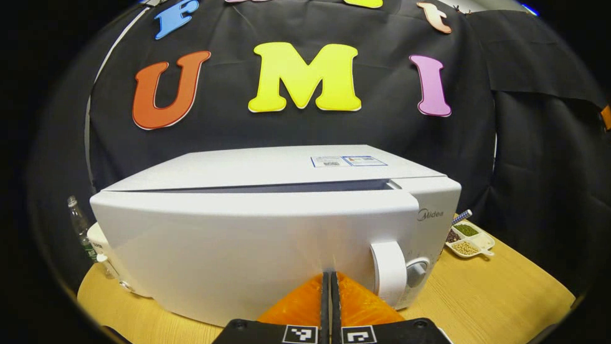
**Give the depth of the microwave at pixel (274, 234) relative to the camera. Answer in centimetres.**
12.4 cm

**Between point (266, 173) and point (372, 201), which is at greater depth?**
point (266, 173)

**Camera distance of point (481, 118) in centimetres?**
53.7 cm

**Checking: how far is point (317, 95) from my camera right now in centimetres?**
58.5 cm

**Give me the depth of point (273, 296). Answer in centimetres.**
14.4 cm

